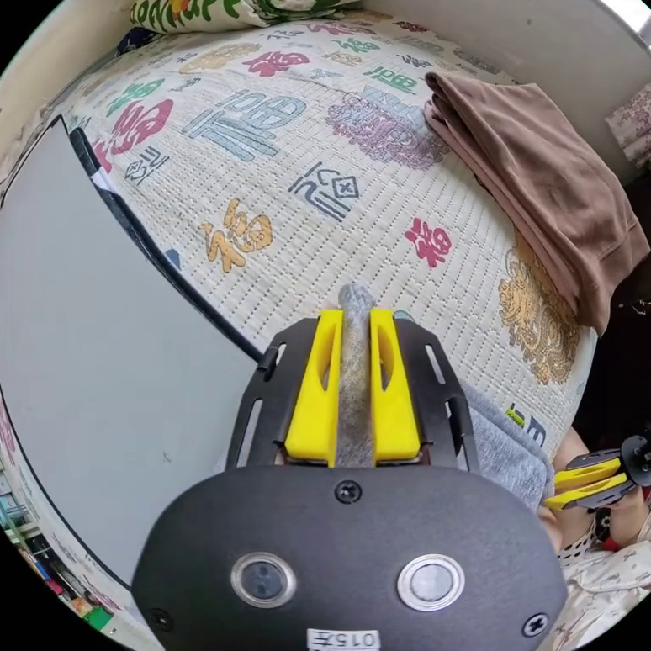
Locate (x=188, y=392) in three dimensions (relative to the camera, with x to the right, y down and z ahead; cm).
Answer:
(-12.6, 6.2, 19.5)

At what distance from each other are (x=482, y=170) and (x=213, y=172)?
394mm

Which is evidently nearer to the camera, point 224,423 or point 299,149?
point 224,423

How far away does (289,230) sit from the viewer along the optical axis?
0.244 meters

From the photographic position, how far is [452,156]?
0.916 ft

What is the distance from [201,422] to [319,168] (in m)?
0.311

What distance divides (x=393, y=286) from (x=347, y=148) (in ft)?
0.692

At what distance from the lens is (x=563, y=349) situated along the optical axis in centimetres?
24.6

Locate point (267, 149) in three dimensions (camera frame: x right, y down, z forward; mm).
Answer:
(-86, -236, 263)

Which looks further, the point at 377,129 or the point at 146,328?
the point at 377,129

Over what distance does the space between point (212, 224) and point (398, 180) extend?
0.240 m

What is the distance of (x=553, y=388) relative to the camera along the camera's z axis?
0.772 ft

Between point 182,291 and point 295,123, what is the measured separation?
11.43 inches

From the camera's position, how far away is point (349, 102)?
292 millimetres

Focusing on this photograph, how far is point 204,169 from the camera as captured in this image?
25.3 cm

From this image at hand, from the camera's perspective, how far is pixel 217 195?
24.8cm

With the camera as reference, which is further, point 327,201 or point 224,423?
point 327,201

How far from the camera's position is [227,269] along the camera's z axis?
23.3 cm

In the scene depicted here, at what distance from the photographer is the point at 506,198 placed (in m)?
0.254

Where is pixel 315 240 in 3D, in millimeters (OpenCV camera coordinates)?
(-12, -91, 244)

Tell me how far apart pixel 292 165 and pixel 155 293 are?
0.222 metres
